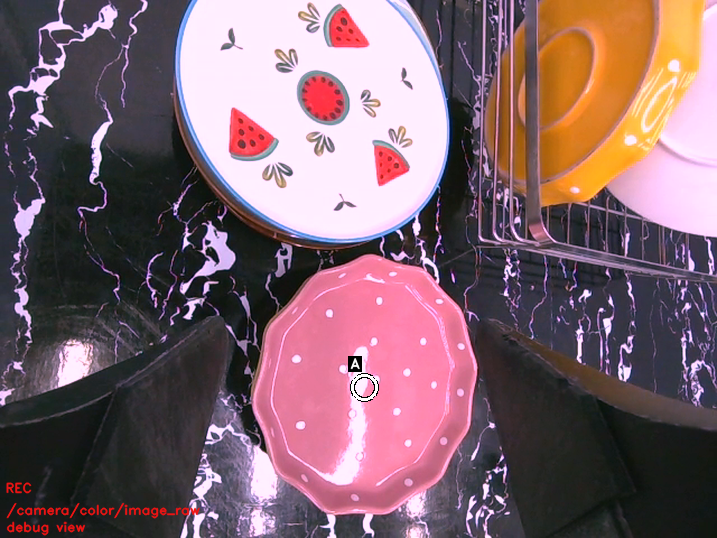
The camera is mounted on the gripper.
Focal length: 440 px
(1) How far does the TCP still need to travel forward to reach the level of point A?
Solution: about 2.9 in
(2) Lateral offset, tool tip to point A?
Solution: 0.2 in to the right
